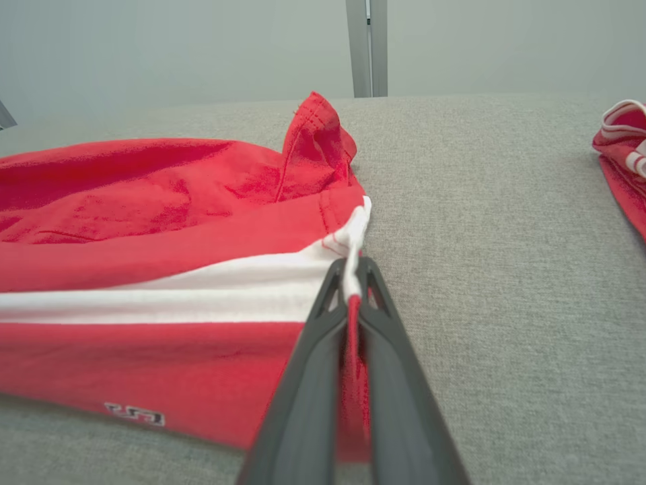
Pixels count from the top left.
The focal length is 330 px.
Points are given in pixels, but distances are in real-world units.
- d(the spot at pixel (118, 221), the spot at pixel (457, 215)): 8.2 in.
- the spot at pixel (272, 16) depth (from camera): 25.2 in.
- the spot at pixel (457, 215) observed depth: 8.1 in.
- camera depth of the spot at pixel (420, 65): 25.5 in.
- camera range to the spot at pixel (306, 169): 8.0 in.
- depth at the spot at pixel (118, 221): 8.0 in.
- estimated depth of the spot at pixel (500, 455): 4.7 in.
